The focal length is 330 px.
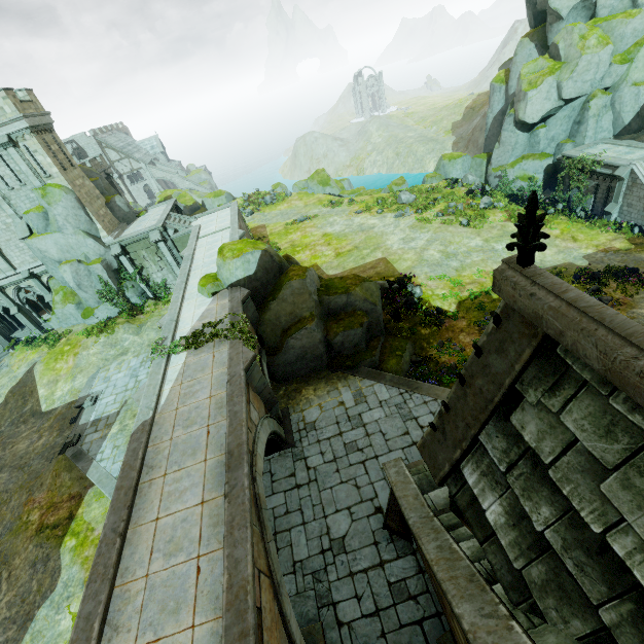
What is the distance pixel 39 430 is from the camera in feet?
73.0

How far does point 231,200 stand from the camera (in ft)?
151

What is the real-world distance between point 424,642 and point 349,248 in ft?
80.9

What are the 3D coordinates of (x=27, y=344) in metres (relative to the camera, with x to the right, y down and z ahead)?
(-26.69, 1.96, 29.56)

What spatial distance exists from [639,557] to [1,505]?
27437 millimetres

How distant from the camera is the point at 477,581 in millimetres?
4507

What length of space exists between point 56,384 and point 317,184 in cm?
3468

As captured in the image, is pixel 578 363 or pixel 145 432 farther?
pixel 145 432

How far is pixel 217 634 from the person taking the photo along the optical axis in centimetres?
662

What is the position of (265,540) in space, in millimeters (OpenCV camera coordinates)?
(-1466, 5709, 8577)

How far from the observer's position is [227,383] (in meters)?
12.0

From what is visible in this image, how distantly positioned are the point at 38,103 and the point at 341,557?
35483mm

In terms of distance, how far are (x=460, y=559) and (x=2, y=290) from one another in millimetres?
37845

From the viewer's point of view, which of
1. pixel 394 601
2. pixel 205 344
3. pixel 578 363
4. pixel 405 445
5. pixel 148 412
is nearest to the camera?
pixel 578 363

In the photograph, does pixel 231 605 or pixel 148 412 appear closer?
pixel 231 605

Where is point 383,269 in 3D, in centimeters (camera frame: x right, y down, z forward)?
(454, -397, 2447)

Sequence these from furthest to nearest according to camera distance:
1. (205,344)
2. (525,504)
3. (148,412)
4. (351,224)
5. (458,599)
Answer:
(351,224)
(205,344)
(148,412)
(458,599)
(525,504)

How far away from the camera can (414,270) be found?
2330 cm

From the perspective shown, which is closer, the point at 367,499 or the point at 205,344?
the point at 367,499

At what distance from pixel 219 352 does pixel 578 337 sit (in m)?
12.7

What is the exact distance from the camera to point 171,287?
3072 cm

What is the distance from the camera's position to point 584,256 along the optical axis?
70.6ft

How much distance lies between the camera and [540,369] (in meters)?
3.96
